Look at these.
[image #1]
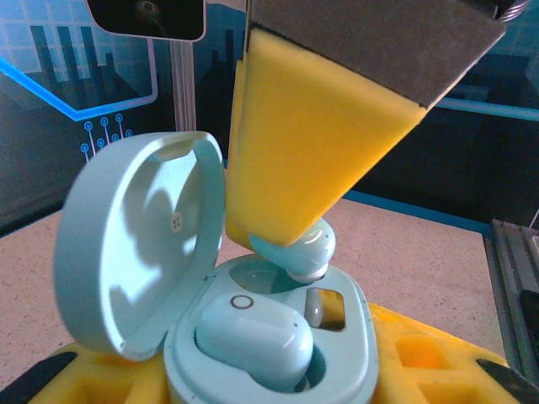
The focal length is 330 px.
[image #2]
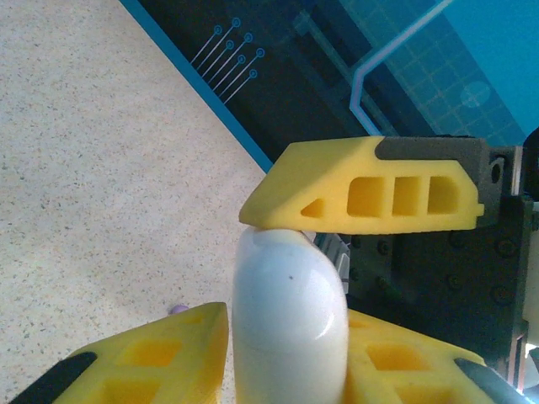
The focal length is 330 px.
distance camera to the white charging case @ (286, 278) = 6 centimeters
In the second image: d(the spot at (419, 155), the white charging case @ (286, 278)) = 5 centimeters
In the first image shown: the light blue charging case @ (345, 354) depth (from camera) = 6 centimeters
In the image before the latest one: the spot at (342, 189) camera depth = 6 centimeters
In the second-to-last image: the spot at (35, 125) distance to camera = 54 centimeters
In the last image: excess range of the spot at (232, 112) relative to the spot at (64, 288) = 40 centimeters
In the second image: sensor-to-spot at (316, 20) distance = 58 centimeters
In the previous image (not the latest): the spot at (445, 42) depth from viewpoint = 6 centimeters
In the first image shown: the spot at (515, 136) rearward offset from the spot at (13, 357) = 22 centimeters
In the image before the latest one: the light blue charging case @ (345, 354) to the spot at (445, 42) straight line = 6 centimeters
